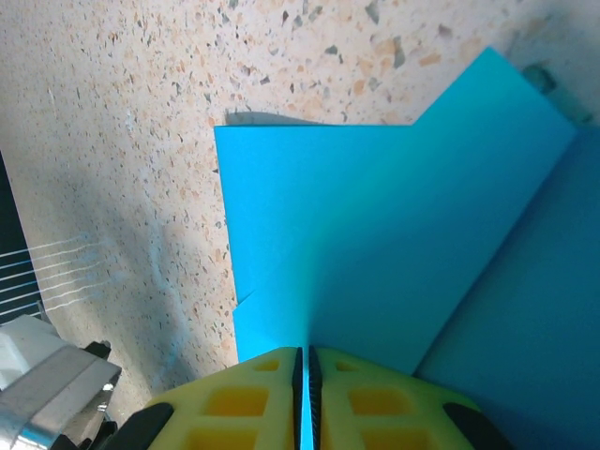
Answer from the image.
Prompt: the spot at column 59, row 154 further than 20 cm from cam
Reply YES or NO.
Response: YES

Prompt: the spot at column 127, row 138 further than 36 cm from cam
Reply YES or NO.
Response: NO

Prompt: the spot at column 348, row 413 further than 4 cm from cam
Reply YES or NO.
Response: YES

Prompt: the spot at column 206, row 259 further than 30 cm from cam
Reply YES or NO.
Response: NO

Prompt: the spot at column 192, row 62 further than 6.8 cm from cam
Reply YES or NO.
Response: YES

